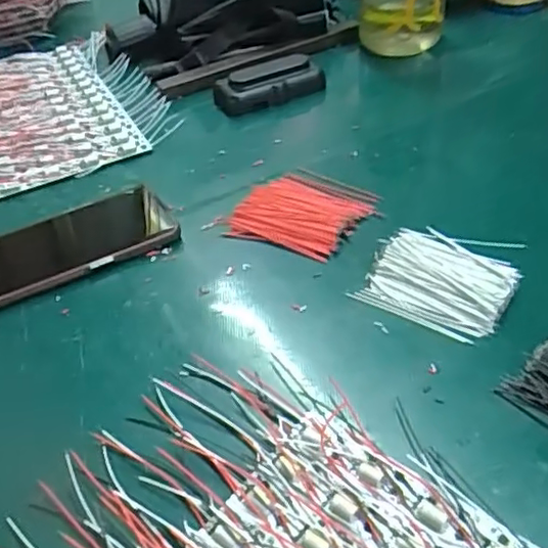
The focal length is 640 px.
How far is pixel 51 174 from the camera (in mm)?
557

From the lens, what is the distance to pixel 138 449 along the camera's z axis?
0.341 metres

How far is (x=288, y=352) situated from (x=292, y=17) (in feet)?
1.343

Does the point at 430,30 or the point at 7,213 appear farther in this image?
the point at 430,30

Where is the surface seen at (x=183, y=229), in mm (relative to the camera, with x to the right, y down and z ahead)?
(-69, -34, 487)

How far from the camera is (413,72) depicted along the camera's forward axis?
2.130ft

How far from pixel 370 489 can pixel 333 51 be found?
50.5 cm

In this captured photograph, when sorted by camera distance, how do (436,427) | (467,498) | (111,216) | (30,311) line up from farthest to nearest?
(111,216) → (30,311) → (436,427) → (467,498)

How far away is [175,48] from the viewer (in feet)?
2.217

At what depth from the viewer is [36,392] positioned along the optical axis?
389mm

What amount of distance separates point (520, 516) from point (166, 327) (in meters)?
0.233

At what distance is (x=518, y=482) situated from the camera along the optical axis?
0.316 meters

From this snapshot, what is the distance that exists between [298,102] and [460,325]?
12.44 inches

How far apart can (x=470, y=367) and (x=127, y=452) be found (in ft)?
0.652

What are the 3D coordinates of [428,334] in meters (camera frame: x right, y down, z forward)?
(0.094, 0.037, 0.388)

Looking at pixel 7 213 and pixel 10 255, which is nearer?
pixel 10 255

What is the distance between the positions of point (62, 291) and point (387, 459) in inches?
9.86

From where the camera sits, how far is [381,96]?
0.631 metres

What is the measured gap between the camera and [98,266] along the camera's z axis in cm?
45.8

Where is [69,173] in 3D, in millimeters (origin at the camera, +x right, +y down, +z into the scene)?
(-179, -88, 558)

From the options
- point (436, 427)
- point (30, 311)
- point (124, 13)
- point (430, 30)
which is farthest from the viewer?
point (124, 13)

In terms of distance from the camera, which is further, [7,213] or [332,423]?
[7,213]

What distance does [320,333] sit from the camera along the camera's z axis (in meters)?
0.397
